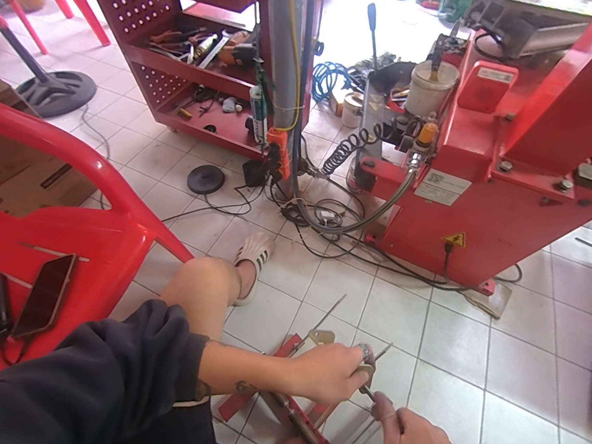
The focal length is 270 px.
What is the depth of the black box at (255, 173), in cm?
124.9
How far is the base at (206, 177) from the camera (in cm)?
121.6
